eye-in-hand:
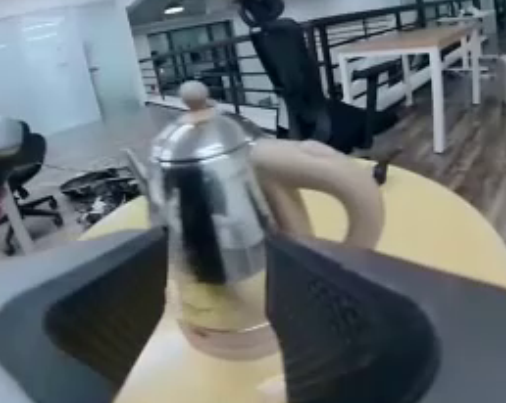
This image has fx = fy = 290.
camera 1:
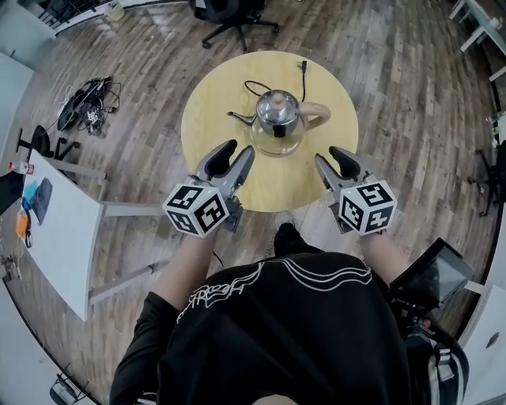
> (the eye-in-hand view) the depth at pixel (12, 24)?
137.0 inches.
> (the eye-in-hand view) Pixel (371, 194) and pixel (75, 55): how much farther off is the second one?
162.3 inches.
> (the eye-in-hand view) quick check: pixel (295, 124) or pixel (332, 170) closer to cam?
Pixel (332, 170).
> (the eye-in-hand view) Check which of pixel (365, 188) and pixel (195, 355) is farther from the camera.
Pixel (195, 355).
